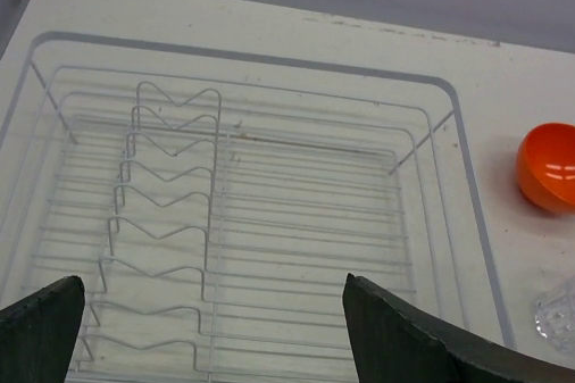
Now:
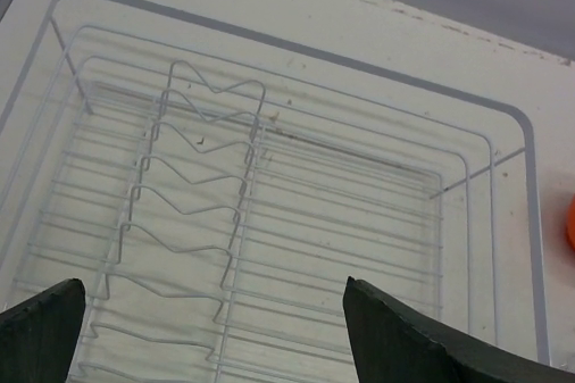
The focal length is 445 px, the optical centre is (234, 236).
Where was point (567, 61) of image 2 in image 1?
[496, 43]
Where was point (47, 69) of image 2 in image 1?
[33, 111]
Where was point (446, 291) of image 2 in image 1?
[415, 252]
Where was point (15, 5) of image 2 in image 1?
[1, 63]
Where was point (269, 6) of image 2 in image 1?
[222, 33]
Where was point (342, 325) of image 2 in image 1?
[323, 293]
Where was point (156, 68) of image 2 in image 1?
[127, 94]
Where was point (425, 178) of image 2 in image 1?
[382, 158]
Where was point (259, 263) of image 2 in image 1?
[239, 248]
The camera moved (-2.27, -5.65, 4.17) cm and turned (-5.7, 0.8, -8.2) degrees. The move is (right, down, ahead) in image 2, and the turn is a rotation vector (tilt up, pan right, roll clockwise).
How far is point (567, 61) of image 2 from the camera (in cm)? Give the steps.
Match in image 1: (496, 43)
Lens distortion: small
Corrected for the turn = (496, 43) rotated by (5.7, -0.8, 8.2) degrees = (528, 31)
Parallax in x = 528 - 567 = -39 px
Pixels from centre = 528 - 234 = 294 px
Depth = (focal length * move right - pixels from centre * move ahead) / parallax = (445 * (-2.27) - 294 * 4.17) / (-39) = (-1010.15 - 1225.98) / (-39) = -2236.13 / (-39) = 57.3 cm
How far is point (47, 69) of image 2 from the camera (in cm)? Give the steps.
Match in image 1: (33, 111)
Lens distortion: small
Corrected for the turn = (33, 111) rotated by (5.7, -0.8, 8.2) degrees = (42, 31)
Parallax in y = 31 - 69 = -38 px
Pixels from centre = 31 - 236 = -205 px
Depth = (focal length * move down - pixels from centre * move ahead) / parallax = (445 * (-5.65) - (-205) * 4.17) / (-38) = (-2514.25 - (-854.85)) / (-38) = -1659.4 / (-38) = 43.7 cm
